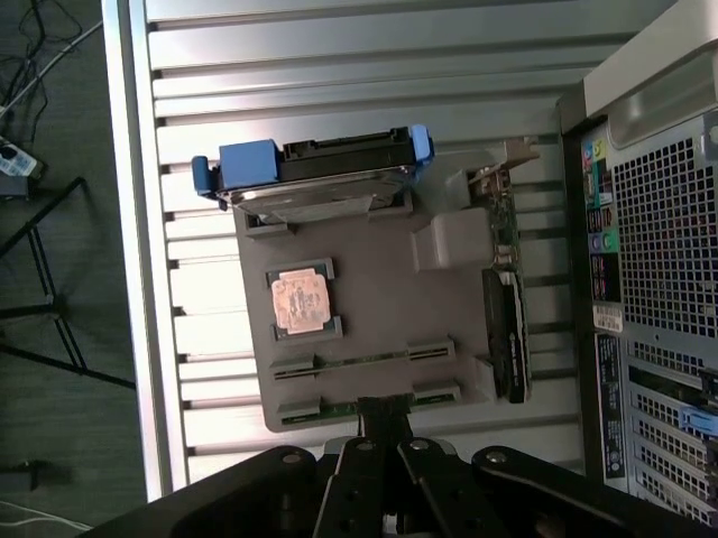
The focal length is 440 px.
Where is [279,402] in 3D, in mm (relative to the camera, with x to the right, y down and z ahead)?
(-64, 106, 363)

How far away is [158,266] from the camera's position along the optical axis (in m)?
0.369

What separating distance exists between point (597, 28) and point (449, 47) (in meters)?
0.126

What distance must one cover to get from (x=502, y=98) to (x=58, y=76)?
129.5cm

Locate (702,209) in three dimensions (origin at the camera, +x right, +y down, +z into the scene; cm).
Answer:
(18.9, -3.6, 23.9)

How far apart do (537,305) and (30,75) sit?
1.433 meters

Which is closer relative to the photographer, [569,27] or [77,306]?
[569,27]

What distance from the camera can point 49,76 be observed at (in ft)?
3.875

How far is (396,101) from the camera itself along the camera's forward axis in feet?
1.209

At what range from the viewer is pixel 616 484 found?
0.357 meters

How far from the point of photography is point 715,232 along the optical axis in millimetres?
233

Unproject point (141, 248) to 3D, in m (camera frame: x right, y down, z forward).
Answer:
(-0.181, -0.022, 0.370)

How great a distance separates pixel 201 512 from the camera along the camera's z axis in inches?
3.14

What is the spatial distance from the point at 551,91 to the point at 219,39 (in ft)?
0.925

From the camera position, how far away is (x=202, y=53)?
0.367 m

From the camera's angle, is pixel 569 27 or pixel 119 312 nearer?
pixel 569 27

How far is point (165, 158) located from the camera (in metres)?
0.367

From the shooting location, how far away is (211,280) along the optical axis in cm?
37.0

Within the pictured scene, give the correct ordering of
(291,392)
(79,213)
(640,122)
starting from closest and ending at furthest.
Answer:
(640,122) → (291,392) → (79,213)

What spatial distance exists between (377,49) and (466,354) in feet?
0.867

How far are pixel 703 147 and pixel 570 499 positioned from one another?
0.232 metres

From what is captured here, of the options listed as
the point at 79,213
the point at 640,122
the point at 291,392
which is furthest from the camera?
the point at 79,213
